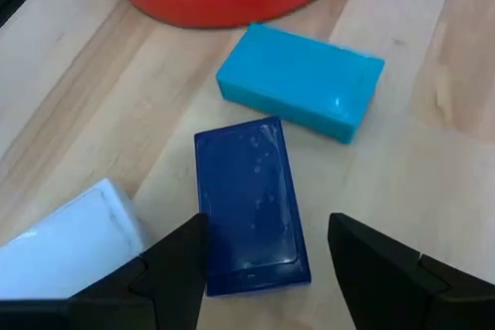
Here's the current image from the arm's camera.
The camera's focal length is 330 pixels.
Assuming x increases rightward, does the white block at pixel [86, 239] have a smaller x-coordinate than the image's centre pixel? yes
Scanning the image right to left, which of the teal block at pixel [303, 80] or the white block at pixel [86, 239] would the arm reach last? the white block
